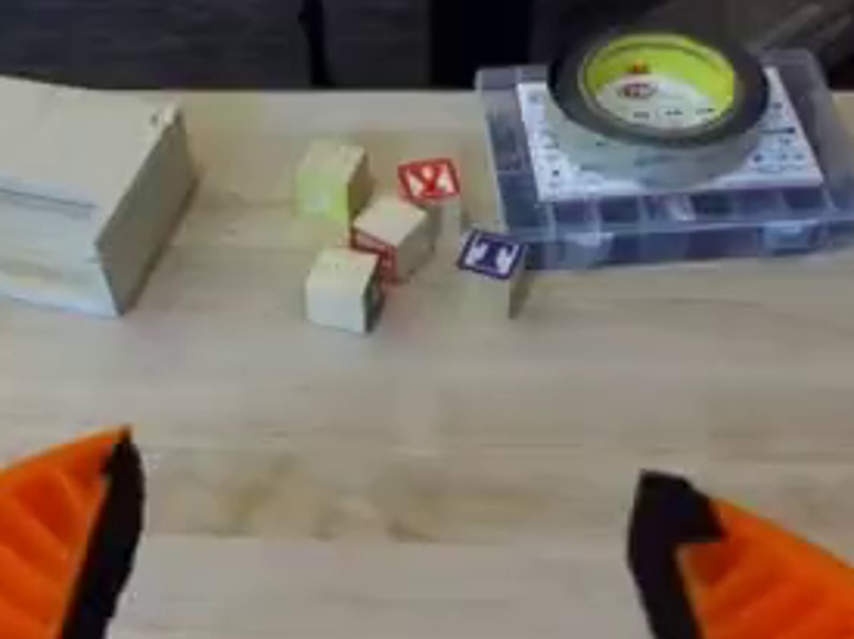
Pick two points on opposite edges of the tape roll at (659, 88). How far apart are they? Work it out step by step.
Actual span: about 11.1 cm
Opposite edges: (559, 54), (763, 120)
Span in the image = sqrt((763 - 559)^2 + (120 - 54)^2) = 214 px
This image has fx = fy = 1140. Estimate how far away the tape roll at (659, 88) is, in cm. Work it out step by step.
Depth = focal length * actual span / span in the image = 1140 * 11.1 / 214 = 59.1 cm
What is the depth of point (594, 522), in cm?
50.7
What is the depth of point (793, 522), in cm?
50.3
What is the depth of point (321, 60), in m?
1.725
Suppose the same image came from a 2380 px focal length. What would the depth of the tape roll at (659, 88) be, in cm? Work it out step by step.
Depth = focal length * actual span / span in the image = 2380 * 11.1 / 214 = 123.4 cm
